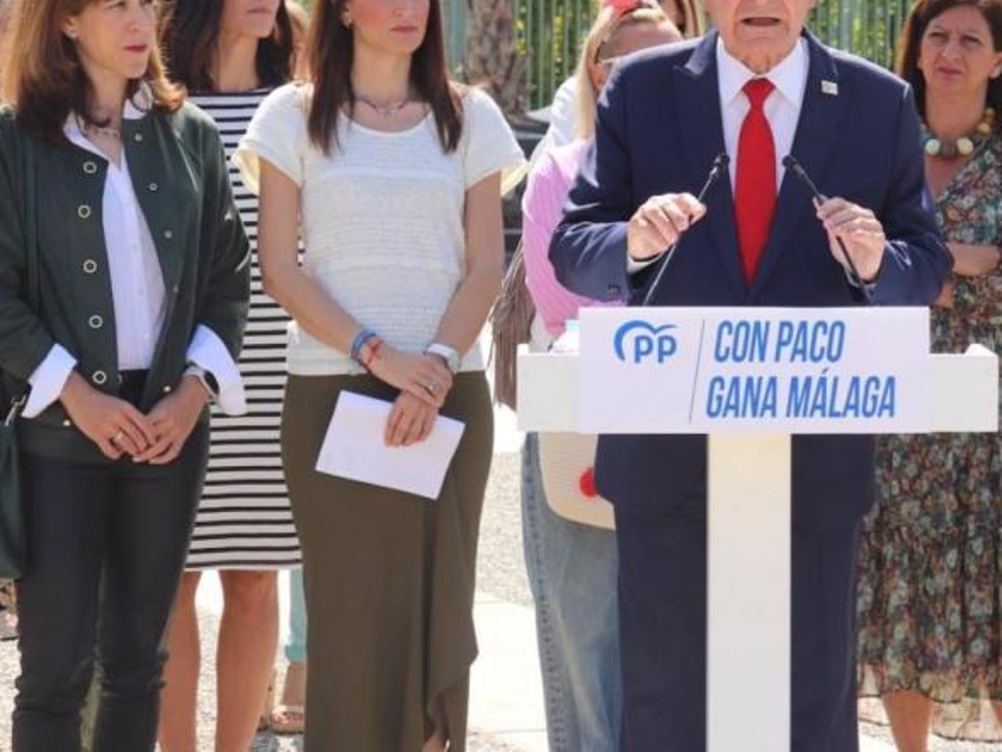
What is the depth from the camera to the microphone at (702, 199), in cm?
427.0
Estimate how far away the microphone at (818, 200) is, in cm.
418.8
